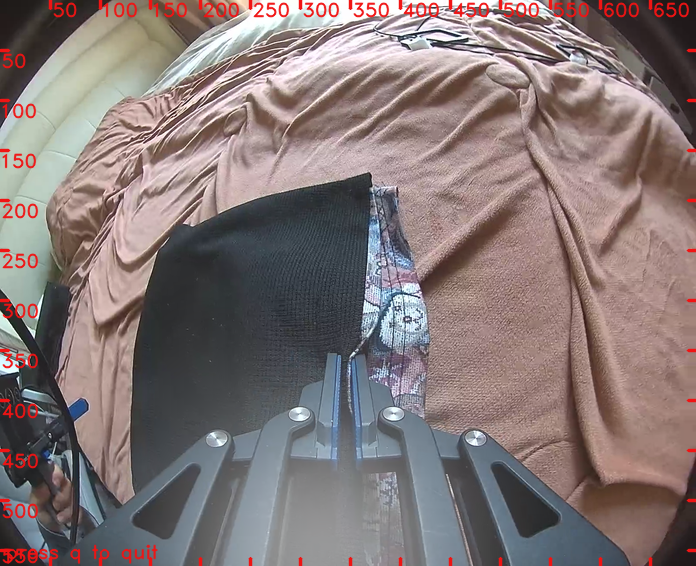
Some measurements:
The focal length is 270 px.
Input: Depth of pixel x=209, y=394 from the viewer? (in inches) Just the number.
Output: 6.3
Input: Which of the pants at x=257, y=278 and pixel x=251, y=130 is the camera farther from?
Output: pixel x=251, y=130
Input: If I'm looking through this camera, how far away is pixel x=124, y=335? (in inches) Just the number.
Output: 10.8
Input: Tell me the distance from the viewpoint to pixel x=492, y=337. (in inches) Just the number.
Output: 6.0
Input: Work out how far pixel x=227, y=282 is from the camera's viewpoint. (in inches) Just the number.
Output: 6.9
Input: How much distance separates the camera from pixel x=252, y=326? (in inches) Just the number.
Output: 6.2
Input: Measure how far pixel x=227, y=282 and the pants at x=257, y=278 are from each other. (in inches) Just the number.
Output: 1.1
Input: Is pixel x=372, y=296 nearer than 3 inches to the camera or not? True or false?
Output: False.
